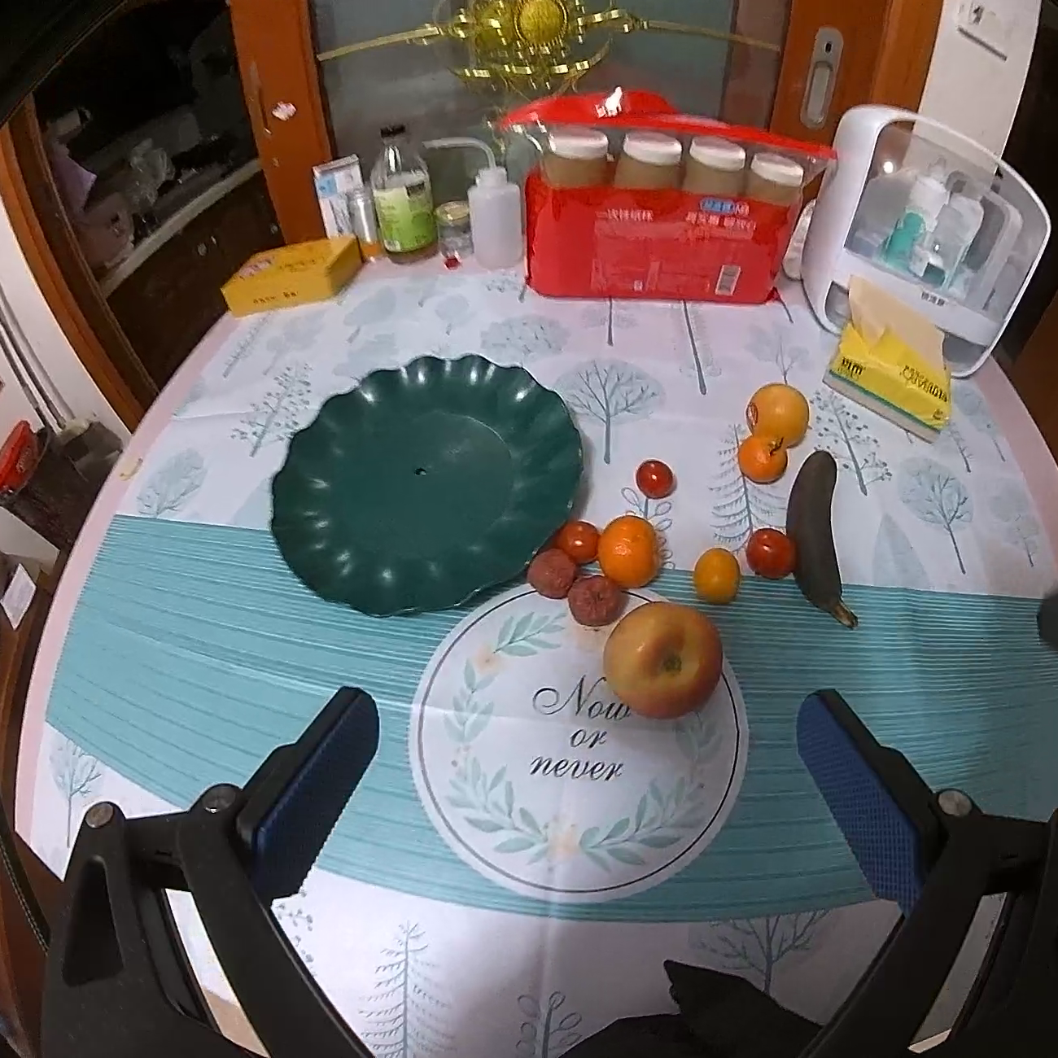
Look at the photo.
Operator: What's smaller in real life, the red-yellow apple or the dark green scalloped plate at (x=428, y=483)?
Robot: red-yellow apple
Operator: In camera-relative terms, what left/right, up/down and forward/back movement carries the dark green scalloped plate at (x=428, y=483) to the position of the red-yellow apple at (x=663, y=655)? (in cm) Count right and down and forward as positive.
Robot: [+15.9, +10.7, -10.8]
